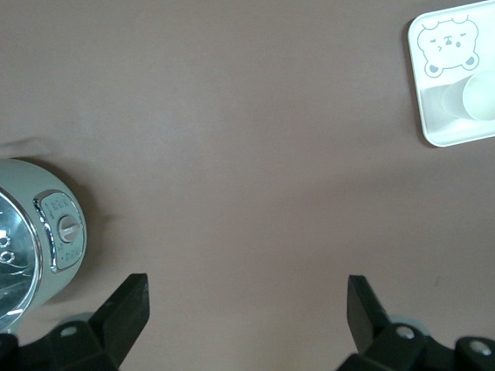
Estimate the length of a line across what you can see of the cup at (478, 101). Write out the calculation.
True size ≈ 7.1 cm
Edge pixels: (478, 72), (478, 120)
Apparent size = 120 - 72 = 48 px
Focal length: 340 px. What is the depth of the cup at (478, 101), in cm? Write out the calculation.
Distance from the camera = focal length · true size / apparent size = 340 · 7.1 / 48 = 50.3 cm
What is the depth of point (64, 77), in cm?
55.9
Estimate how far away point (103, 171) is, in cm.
57.6
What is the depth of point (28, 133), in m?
0.568
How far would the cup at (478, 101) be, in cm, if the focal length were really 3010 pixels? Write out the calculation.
Distance from the camera = focal length · true size / apparent size = 3010 · 7.1 / 48 = 445.2 cm
